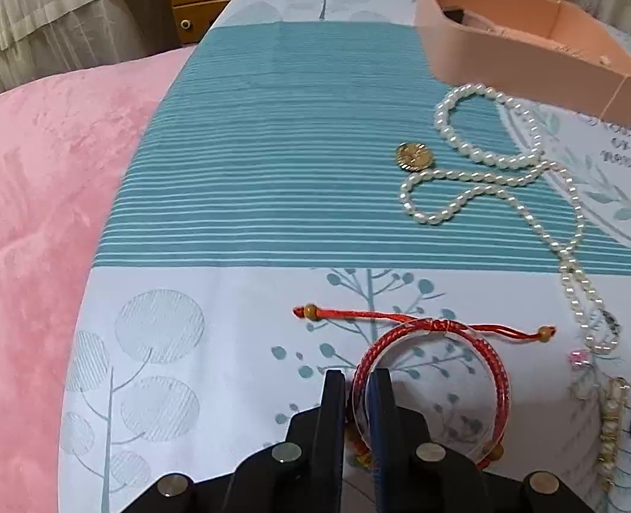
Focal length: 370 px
At which pixel can you see the gold pendant, and how far away, in inches? (Use null if it's out of view.)

(414, 157), 7in

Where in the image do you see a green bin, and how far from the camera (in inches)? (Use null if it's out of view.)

null

